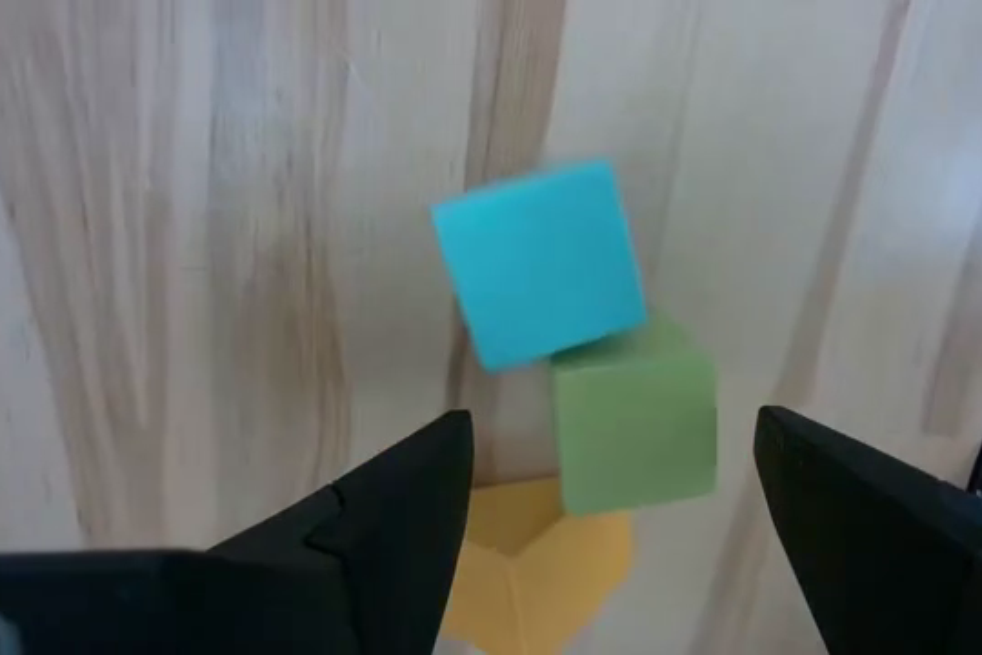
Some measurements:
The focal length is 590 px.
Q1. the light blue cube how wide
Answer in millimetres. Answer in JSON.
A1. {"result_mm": 29}

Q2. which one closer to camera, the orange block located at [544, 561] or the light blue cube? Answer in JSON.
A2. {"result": "light blue cube"}

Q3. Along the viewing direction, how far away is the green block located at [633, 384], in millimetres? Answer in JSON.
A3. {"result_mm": 101}

